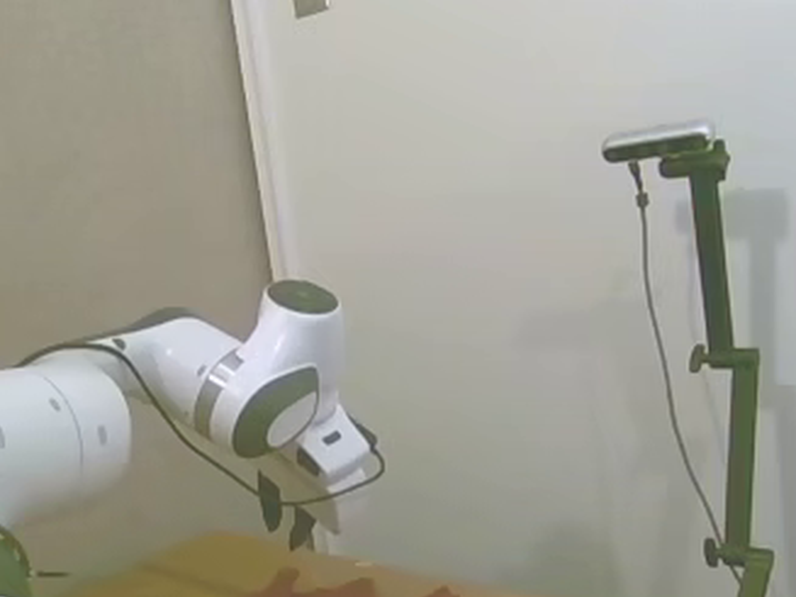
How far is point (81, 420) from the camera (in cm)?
64.2
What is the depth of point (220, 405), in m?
0.845
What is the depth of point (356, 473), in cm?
98.1
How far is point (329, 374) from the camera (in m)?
0.925
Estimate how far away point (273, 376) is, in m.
0.854
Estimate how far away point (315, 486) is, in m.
1.001
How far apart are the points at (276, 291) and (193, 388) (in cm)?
12.1
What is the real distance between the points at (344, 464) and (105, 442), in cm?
34.1
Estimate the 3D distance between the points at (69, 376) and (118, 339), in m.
0.177
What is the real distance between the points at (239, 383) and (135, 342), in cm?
10.3
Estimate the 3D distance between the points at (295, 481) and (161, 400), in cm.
19.9
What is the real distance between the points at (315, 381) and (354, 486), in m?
0.143
